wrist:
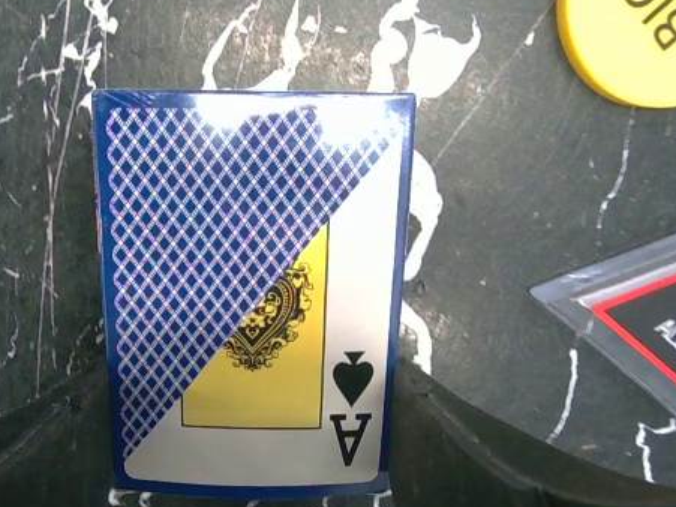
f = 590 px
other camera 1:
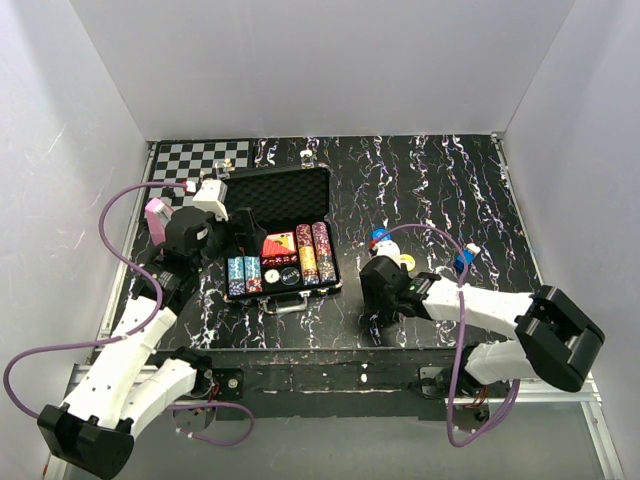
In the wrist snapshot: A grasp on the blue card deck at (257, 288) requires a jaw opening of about 6.3 centimetres.
